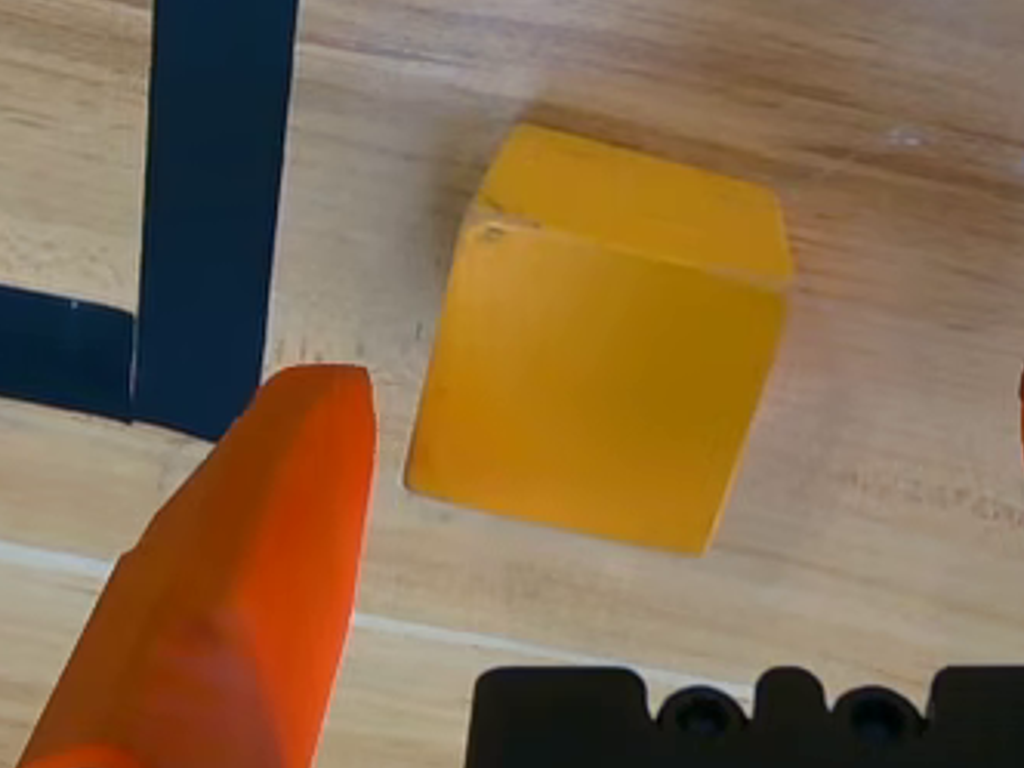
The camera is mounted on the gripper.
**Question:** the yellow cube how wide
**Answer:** about 1.5 inches

